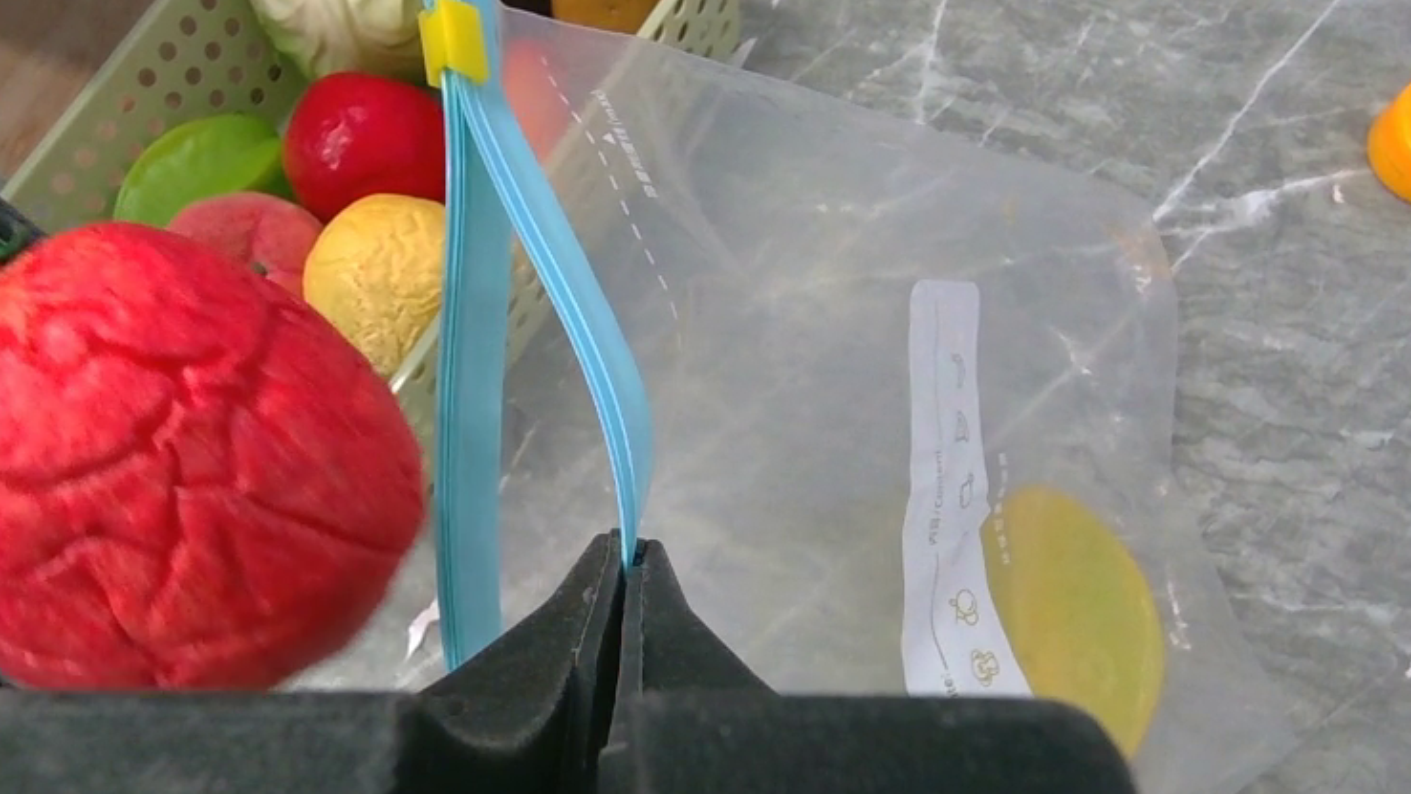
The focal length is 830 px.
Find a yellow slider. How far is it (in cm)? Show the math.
Location: (452, 37)
Edge pixels: (423, 45), (484, 36)
Span in the image = √((484 − 423)² + (45 − 36)²) = 62 px
Actual span ≈ 1.1 cm
Depth = focal length × actual span / span in the image = 830 × 1.1 / 62 = 14.7 cm
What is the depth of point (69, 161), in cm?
35.5
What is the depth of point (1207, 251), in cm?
33.9
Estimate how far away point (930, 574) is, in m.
0.33
